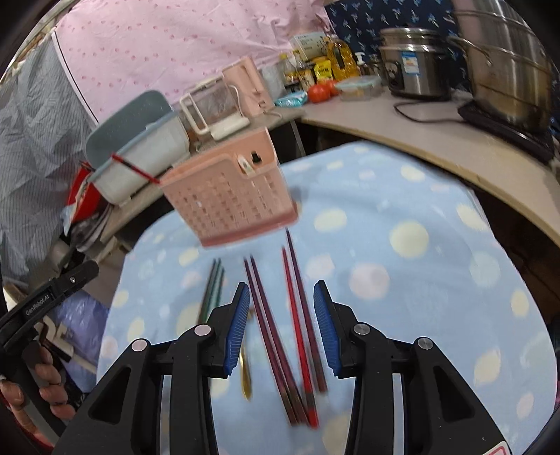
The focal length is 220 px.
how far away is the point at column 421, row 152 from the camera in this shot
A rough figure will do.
approx. 323 millimetres
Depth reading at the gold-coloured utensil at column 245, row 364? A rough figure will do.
approx. 209 millimetres
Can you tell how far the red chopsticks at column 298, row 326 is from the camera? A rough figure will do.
approx. 224 millimetres
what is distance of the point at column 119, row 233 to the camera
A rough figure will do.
approx. 607 millimetres
